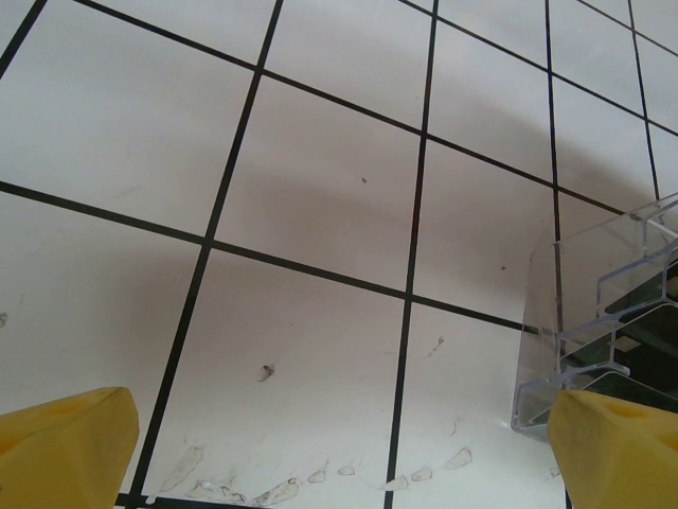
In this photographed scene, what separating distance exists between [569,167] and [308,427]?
0.243m

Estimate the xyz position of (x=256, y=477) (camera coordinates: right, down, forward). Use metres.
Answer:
(-0.031, 0.086, 0.162)

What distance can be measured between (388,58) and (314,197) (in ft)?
0.366

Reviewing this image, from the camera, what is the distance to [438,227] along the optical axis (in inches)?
9.05

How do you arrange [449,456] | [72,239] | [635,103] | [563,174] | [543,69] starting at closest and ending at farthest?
[72,239], [449,456], [563,174], [543,69], [635,103]

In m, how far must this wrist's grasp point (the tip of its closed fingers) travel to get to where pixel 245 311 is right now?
0.096

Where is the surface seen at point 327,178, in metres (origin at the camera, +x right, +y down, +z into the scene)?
(-0.005, -0.040, 0.214)

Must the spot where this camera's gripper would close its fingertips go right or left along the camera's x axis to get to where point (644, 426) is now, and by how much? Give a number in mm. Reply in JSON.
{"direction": "right", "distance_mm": 52}

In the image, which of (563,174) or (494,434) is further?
(563,174)

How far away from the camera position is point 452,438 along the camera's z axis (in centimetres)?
19.5

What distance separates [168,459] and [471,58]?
29.1 centimetres

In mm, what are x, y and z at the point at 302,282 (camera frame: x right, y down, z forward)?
(-16, 12, 193)

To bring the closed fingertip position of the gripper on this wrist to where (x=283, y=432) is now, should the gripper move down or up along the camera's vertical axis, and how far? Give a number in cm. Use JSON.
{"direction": "down", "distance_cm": 3.7}

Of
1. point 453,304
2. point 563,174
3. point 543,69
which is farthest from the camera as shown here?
point 543,69

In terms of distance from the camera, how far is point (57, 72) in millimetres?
182

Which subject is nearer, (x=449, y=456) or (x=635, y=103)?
(x=449, y=456)

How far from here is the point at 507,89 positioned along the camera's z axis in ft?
0.942

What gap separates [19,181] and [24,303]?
49mm

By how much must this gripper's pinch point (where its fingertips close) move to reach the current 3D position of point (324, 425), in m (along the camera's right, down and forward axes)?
(-0.007, 0.037, 0.083)

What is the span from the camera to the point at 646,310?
17.0 centimetres

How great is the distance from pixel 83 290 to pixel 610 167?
337mm

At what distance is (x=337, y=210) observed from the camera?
21.1cm

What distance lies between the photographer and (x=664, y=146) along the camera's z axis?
1.099 ft

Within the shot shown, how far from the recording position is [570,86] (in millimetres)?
314

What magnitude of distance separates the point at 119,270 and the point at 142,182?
4.0 centimetres

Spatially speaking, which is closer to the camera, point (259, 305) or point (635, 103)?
point (259, 305)

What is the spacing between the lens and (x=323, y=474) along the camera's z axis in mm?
171
